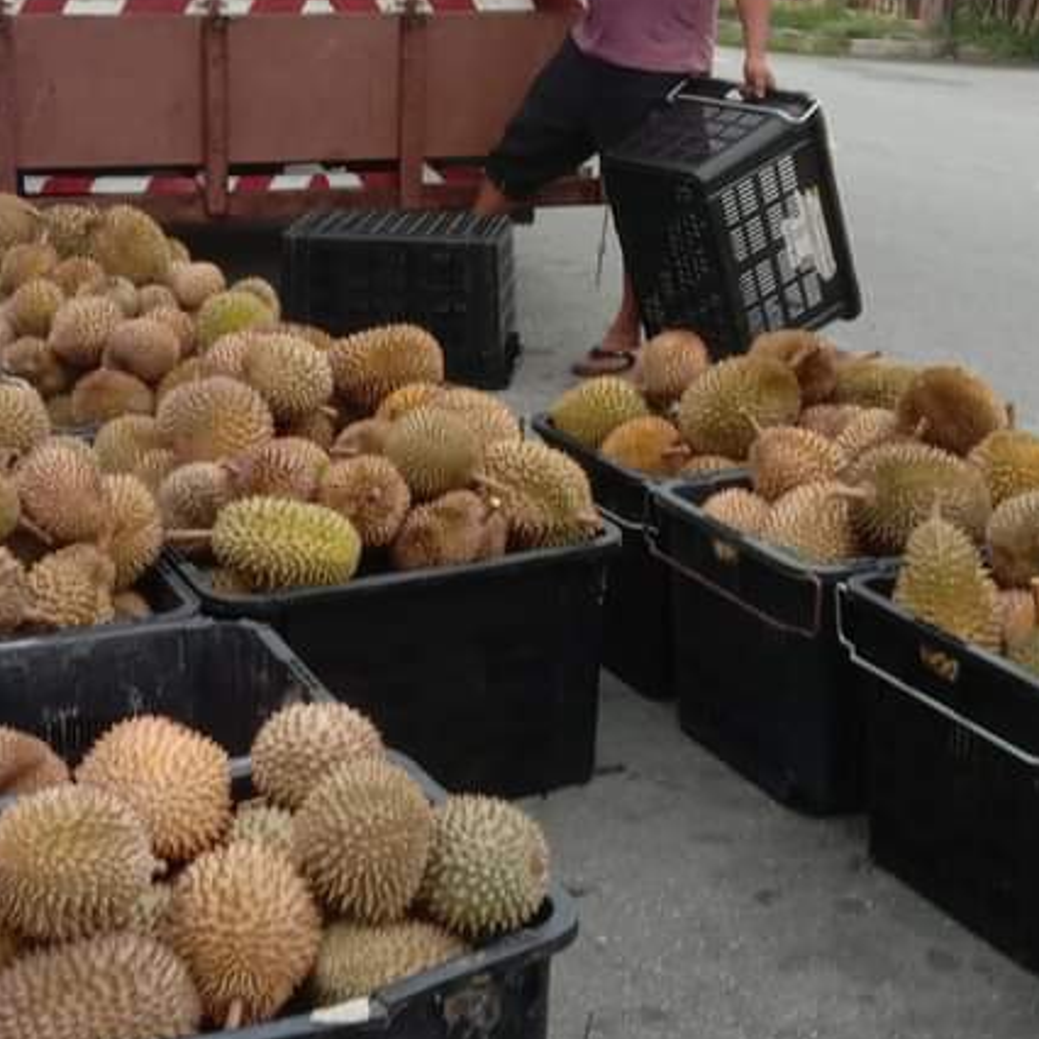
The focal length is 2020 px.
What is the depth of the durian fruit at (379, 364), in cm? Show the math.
Opposite edges: (329, 368), (444, 368)
True size ≈ 25.1 cm
Apparent size = 444 - 329 = 115 px
Depth = focal length × true size / apparent size = 2020 × 25.1 / 115 = 440.9 cm
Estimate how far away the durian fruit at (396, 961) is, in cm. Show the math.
Opposite edges: (310, 988), (468, 945)
True size ≈ 19.6 cm
Apparent size = √((468 - 310)² + (988 - 945)²) = 164 px
Depth = focal length × true size / apparent size = 2020 × 19.6 / 164 = 241.4 cm
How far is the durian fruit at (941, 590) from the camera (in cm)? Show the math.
Opposite edges: (948, 519), (949, 635)
True size ≈ 19.7 cm
Apparent size = √((949 - 948)² + (635 - 519)²) = 116 px
Depth = focal length × true size / apparent size = 2020 × 19.7 / 116 = 343.1 cm
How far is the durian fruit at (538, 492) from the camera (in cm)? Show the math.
Opposite edges: (503, 440), (575, 543)
True size ≈ 24.4 cm
Apparent size = √((575 - 503)² + (543 - 440)²) = 126 px
Depth = focal length × true size / apparent size = 2020 × 24.4 / 126 = 391.2 cm
